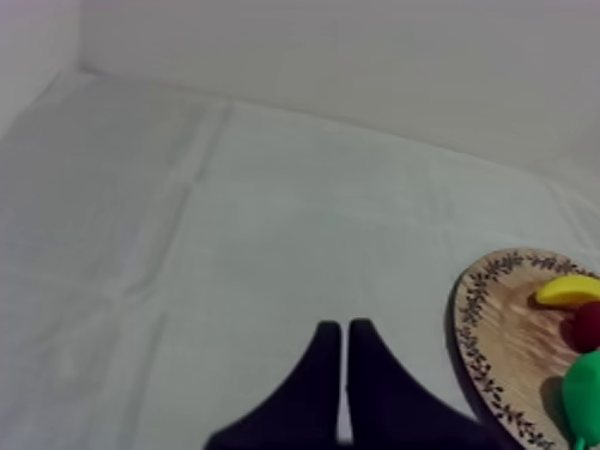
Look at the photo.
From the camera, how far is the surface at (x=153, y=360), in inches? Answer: Depth: 11.9in.
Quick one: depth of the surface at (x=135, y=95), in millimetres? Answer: 617mm from the camera.
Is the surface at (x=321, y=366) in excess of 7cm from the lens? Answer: Yes
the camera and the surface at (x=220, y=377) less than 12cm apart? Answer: No
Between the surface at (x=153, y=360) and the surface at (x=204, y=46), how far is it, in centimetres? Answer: The distance is about 48.3cm.
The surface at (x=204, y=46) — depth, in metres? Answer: Looks like 0.629m.
